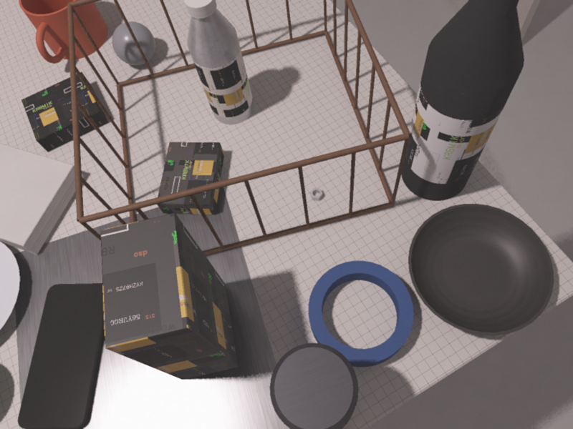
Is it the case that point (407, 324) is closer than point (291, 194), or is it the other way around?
point (407, 324)

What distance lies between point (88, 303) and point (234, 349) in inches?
6.74

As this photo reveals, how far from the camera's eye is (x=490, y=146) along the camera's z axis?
1.416m

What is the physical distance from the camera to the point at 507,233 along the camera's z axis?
502 mm

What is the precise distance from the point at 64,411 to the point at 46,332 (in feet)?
0.282

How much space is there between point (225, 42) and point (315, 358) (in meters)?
0.336

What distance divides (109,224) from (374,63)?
352mm

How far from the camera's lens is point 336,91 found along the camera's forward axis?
0.622 m

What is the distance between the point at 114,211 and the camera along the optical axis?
41.4 centimetres

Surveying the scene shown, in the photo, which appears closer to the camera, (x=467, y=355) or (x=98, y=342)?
(x=467, y=355)

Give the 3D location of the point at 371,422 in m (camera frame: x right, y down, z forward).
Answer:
(0.080, 0.196, 0.450)

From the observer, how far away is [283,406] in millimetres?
348

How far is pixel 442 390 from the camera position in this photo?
114.2 cm

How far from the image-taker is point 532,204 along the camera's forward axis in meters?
1.324

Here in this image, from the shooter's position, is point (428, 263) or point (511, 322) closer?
point (511, 322)

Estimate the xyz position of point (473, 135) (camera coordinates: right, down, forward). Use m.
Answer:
(0.168, -0.071, 0.428)

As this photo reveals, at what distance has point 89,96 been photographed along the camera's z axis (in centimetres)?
62.3
